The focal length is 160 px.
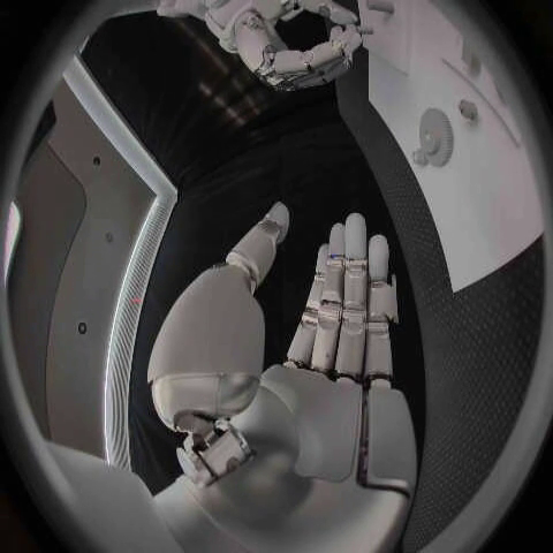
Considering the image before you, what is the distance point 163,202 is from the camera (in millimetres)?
1384

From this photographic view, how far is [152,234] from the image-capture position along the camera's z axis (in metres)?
1.30

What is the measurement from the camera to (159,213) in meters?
1.36

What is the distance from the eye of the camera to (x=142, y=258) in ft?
3.96

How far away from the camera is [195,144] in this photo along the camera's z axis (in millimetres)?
1164

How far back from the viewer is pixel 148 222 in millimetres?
1256

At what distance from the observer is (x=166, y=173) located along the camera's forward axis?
4.563 ft

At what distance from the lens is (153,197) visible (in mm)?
1307
